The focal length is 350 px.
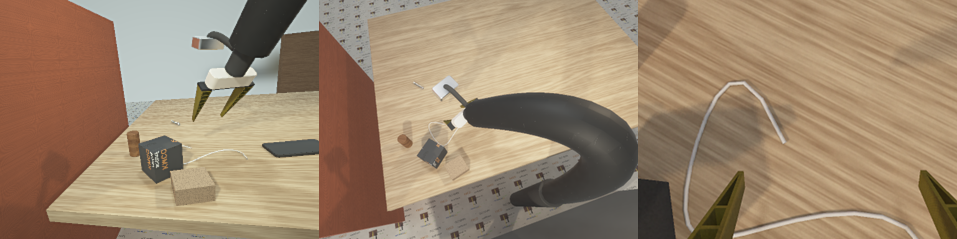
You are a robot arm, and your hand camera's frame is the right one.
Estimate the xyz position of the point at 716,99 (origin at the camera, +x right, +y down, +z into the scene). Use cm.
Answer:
(-6.1, -1.6, 26.7)

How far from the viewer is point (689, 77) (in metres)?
0.28

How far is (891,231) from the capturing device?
239 mm

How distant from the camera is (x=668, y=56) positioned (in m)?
0.28

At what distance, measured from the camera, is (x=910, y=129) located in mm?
253

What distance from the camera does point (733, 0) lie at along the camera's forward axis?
0.29 m

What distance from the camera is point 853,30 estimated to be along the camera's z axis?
0.27 m

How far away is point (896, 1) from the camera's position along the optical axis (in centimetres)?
27.7

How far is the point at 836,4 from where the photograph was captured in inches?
11.03

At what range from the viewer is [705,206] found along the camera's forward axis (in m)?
0.25

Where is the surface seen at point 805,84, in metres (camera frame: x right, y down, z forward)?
(0.006, -0.027, 0.267)

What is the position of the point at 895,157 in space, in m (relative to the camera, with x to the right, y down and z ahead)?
(0.070, 0.027, 0.250)
